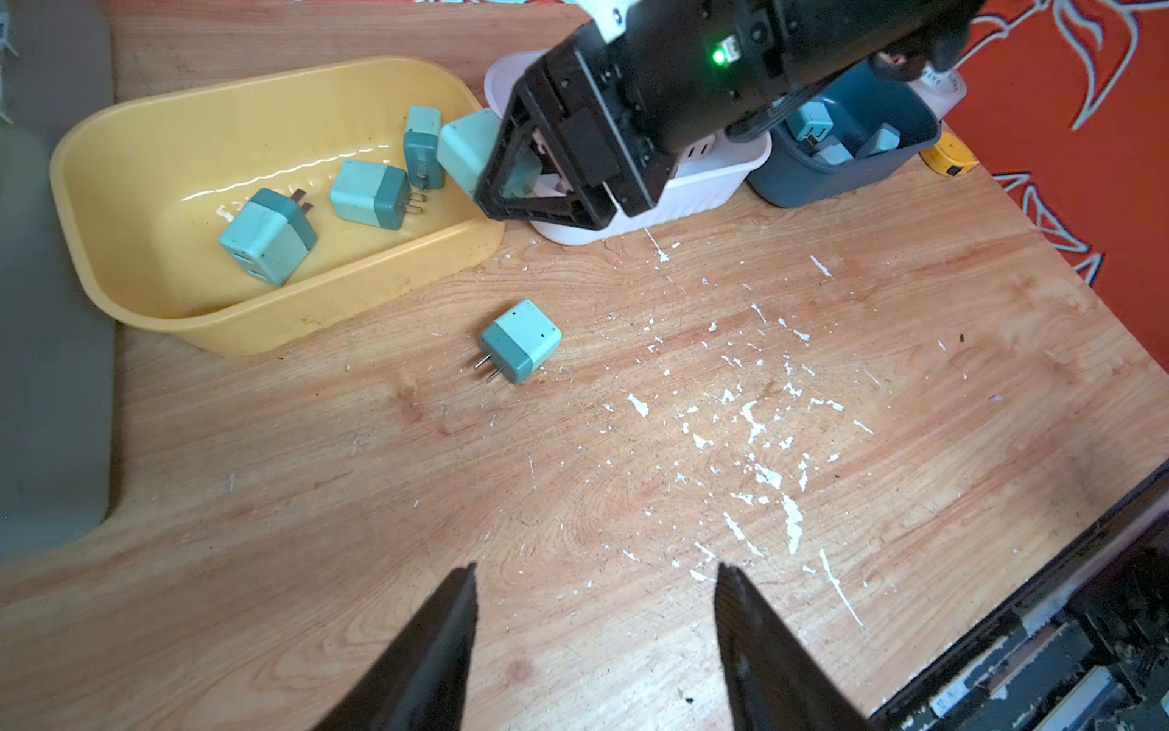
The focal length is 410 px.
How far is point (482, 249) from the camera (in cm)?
30.9
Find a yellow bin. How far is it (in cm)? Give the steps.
Position in the image: (164, 163)
Endpoints: (252, 79), (303, 335)
Size in pixels = sqrt((303 - 252)^2 + (335 - 79)^2) = 261 px
True size ≈ 17.1 cm
Depth = focal length * true size / size in pixels = 410 * 17.1 / 261 = 26.9 cm
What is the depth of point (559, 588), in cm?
25.6
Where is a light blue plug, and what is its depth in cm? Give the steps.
Position in the image: (521, 339)
Endpoints: (495, 365), (545, 315)
Size in pixels = sqrt((545 - 495)^2 + (365 - 315)^2) = 71 px
True size ≈ 4.9 cm
Depth = focal length * true size / size in pixels = 410 * 4.9 / 71 = 28.3 cm
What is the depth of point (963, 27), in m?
0.123
